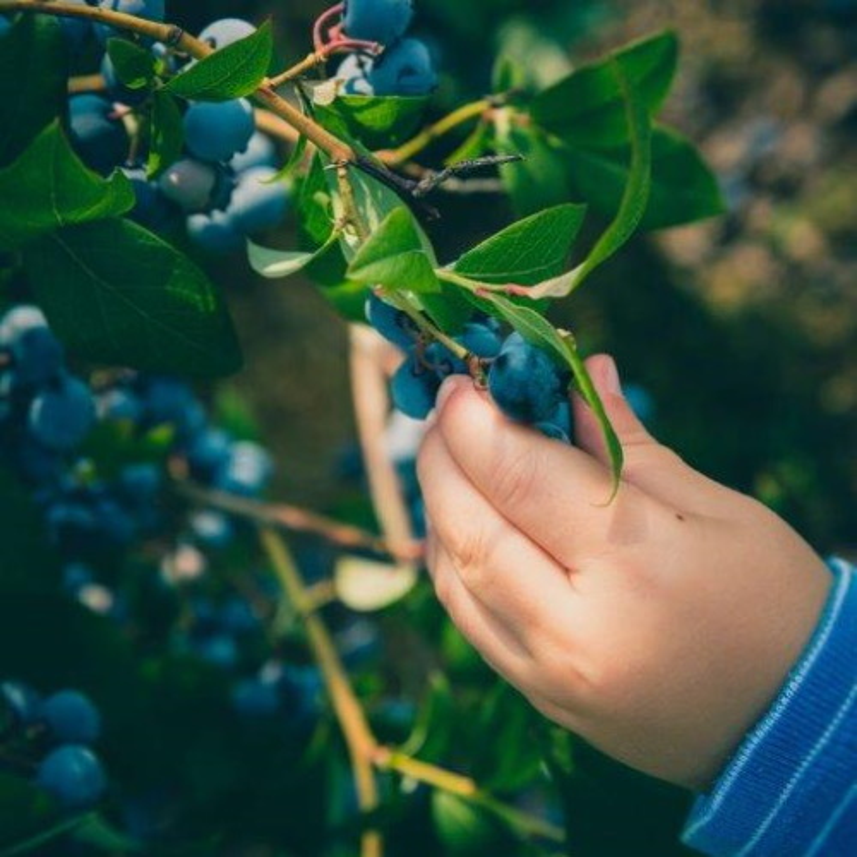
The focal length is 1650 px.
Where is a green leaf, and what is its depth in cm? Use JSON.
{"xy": [626, 204], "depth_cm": 26.5}
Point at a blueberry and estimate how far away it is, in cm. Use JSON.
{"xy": [525, 381], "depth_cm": 29.2}
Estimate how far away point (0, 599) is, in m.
0.395
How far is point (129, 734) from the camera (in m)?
0.429
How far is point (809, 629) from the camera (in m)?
0.326
